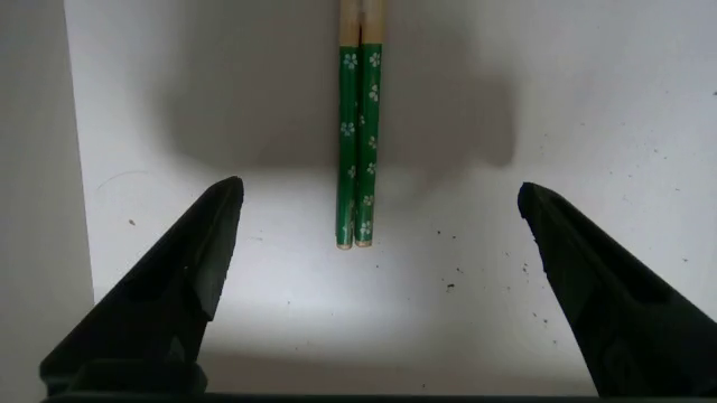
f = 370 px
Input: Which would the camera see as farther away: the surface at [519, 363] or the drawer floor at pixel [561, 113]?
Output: surface at [519, 363]
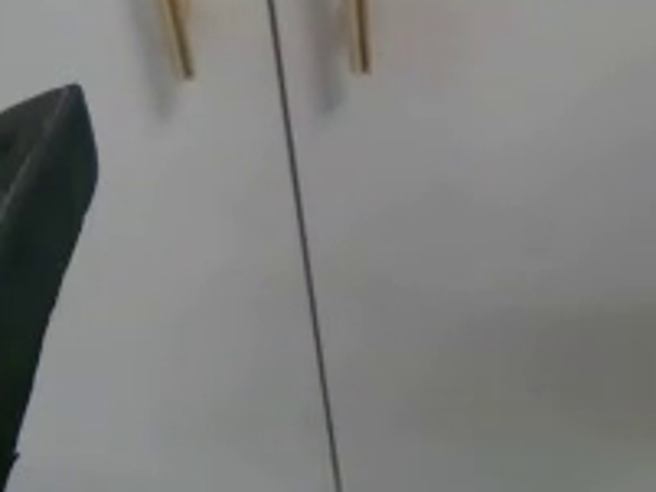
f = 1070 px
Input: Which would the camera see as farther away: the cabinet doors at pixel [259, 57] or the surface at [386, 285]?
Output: surface at [386, 285]
